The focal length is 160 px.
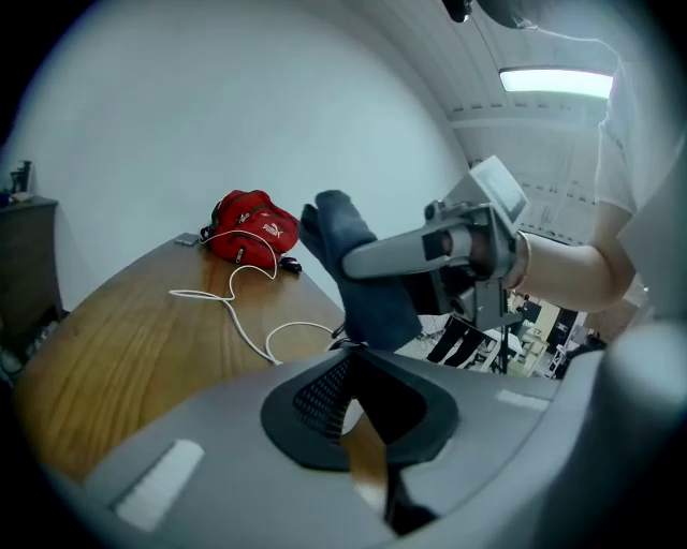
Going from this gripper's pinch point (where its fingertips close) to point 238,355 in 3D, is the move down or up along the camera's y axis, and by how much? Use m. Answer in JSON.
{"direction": "down", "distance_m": 0.070}

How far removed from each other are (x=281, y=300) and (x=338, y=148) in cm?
93.3

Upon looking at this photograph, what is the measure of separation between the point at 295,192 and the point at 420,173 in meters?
1.169

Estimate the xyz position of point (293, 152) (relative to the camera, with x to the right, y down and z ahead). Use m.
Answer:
(-0.279, -0.636, 0.717)

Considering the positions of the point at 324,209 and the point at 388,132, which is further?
the point at 388,132

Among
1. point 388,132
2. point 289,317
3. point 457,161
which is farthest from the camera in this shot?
point 457,161

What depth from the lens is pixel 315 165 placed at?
0.805 metres

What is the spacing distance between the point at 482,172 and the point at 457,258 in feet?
0.261

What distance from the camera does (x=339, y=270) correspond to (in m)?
0.126

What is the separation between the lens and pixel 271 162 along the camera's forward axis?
26.79 inches

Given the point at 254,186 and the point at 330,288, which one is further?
the point at 330,288

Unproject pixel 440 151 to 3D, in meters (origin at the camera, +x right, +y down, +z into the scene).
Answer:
(1.012, -1.310, 1.357)

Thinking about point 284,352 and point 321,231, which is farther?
point 284,352

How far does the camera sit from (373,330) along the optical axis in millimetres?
126

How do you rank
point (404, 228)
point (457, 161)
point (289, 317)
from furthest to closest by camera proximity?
point (457, 161), point (404, 228), point (289, 317)

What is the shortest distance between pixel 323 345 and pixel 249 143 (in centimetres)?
92.6

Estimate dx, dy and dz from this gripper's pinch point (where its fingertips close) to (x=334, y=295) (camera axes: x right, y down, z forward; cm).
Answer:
(-10.1, 11.9, 111.5)

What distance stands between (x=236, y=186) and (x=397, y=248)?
870 mm

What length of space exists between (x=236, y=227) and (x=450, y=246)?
2.132ft

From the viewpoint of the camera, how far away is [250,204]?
0.558 metres

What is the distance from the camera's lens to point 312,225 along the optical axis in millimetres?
134

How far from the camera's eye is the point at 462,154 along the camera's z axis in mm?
1633

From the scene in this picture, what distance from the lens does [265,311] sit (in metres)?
0.341

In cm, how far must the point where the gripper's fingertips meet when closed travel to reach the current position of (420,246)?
8.5

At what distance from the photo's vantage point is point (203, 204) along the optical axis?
1.898 feet

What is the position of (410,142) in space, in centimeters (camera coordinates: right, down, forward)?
(54.3, -111.4, 110.0)

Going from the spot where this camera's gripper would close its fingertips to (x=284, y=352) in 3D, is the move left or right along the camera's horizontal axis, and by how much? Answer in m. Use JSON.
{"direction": "left", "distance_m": 0.113}
